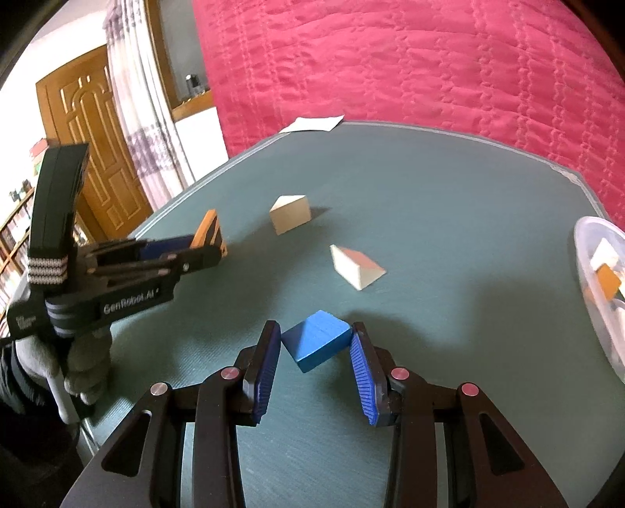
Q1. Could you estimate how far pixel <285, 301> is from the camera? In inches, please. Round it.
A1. about 7 inches

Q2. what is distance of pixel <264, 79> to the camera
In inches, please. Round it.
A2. about 23 inches

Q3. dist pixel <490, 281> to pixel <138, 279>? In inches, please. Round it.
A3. about 10 inches

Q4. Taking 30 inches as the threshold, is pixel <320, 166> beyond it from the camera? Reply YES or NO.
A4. NO

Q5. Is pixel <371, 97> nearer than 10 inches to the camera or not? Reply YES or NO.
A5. NO

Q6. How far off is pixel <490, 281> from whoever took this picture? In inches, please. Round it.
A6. about 6 inches

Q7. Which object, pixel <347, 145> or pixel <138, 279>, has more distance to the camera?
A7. pixel <347, 145>

